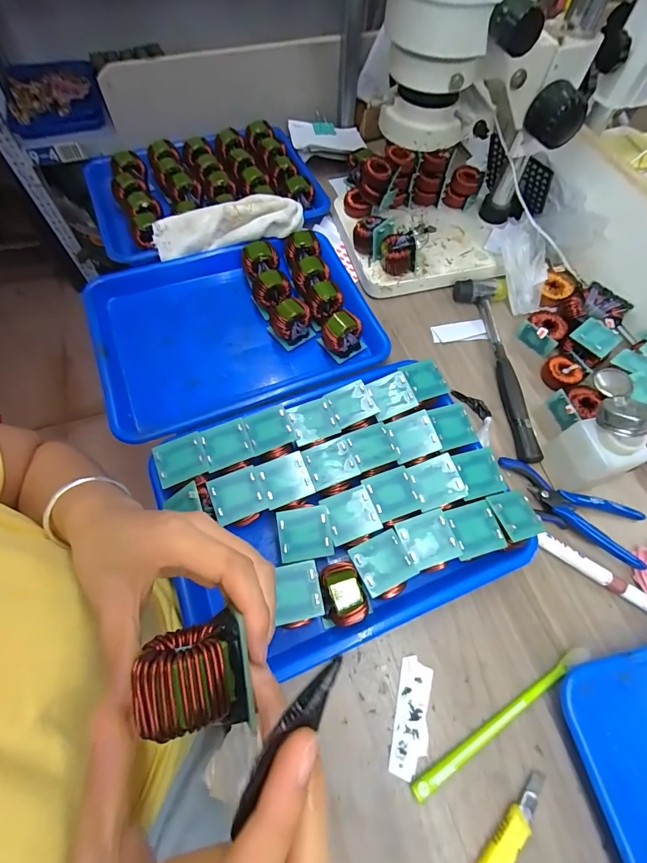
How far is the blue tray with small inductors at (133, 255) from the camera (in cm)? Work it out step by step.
Edges: (96, 218), (307, 165)
True span ≈ 32.8 cm
Apparent span = √((307 − 96)² + (218 − 165)²) = 218 px
Focal length ≈ 380 px
Depth = focal length × true span ÷ apparent span = 380 × 32.8 ÷ 218 = 57.2 cm
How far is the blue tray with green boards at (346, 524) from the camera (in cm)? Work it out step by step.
Edges: (276, 623), (542, 523)
True span ≈ 28.1 cm
Apparent span = √((542 − 276)² + (623 − 523)²) = 284 px
Depth = focal length × true span ÷ apparent span = 380 × 28.1 ÷ 284 = 37.6 cm
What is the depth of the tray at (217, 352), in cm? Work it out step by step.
Edges: (98, 373), (365, 299)
True span ≈ 34.2 cm
Apparent span = √((365 − 98)² + (373 − 299)²) = 277 px
Depth = focal length × true span ÷ apparent span = 380 × 34.2 ÷ 277 = 46.9 cm
